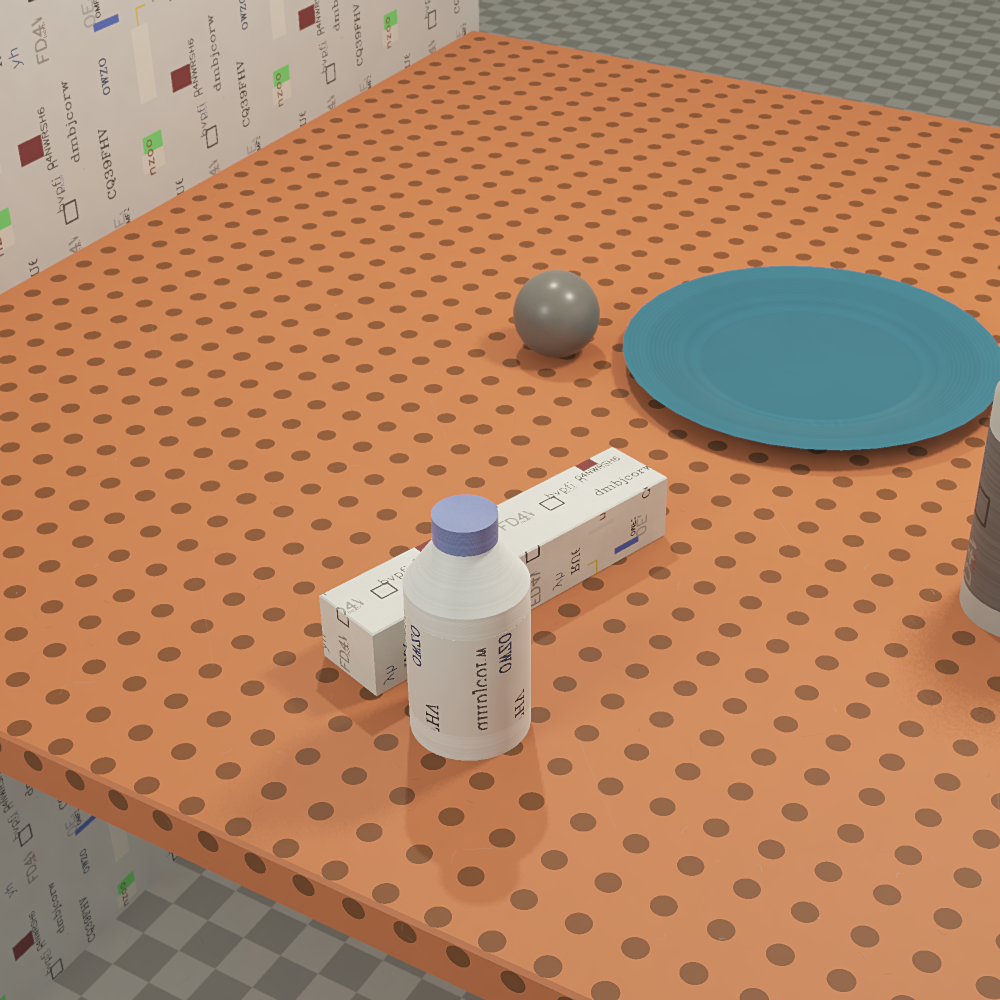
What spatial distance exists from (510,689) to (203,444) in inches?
13.13

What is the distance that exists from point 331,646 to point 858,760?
0.864 feet

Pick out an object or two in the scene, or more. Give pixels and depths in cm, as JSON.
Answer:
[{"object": "bottle", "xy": [468, 635], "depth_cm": 75.7}, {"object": "ball", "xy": [556, 313], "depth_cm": 107.9}]

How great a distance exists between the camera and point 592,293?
1.09m

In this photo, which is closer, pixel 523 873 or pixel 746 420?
pixel 523 873

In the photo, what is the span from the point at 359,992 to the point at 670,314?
68.9 cm

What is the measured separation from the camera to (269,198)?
133.4 centimetres

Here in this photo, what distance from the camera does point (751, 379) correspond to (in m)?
1.08

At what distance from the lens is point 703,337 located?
1.13 meters

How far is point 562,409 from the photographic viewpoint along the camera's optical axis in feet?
3.49

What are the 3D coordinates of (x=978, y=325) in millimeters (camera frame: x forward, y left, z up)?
(1117, -314, 115)

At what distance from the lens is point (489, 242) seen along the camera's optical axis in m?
1.26

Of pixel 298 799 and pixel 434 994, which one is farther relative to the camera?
pixel 434 994

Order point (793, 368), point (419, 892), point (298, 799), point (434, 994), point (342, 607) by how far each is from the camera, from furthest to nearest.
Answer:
point (434, 994) > point (793, 368) > point (342, 607) > point (298, 799) > point (419, 892)

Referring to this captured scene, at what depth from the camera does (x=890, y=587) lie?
2.972 ft

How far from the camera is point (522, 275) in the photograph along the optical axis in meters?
1.22

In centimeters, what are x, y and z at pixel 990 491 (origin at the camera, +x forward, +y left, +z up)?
(84.0, -24.3, 0.4)

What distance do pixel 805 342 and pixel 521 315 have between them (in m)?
0.19
